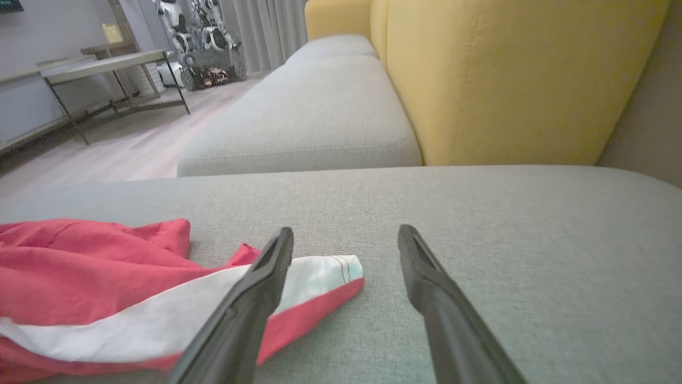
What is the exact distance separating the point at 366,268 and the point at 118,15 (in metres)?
3.79

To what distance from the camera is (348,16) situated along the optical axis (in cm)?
229.0

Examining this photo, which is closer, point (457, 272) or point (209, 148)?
point (457, 272)

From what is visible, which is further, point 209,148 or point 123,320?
point 209,148

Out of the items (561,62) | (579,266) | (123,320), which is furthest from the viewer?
(561,62)

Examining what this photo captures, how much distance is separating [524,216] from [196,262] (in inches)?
12.80

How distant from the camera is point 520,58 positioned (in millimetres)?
373

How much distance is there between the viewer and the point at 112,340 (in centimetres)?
14.3

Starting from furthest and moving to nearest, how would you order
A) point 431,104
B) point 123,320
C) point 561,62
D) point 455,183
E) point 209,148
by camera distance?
1. point 209,148
2. point 431,104
3. point 561,62
4. point 455,183
5. point 123,320

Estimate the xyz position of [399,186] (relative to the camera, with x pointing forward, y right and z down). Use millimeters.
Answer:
(325, 72, -33)

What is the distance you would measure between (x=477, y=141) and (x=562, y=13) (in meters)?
0.20

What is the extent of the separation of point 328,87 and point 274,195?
1.941ft

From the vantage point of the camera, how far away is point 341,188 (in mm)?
335

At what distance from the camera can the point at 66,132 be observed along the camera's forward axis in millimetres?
2092

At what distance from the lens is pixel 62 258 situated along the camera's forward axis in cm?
17.2

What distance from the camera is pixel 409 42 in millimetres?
693

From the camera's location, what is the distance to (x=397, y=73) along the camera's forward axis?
91.4 cm

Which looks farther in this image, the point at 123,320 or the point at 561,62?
the point at 561,62

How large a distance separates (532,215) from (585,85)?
296mm

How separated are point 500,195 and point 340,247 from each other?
0.643ft

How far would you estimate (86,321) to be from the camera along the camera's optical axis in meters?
0.16

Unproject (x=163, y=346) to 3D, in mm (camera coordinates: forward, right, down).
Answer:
(141, -98, 73)

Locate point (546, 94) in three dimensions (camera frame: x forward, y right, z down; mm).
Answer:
(397, 319, -186)
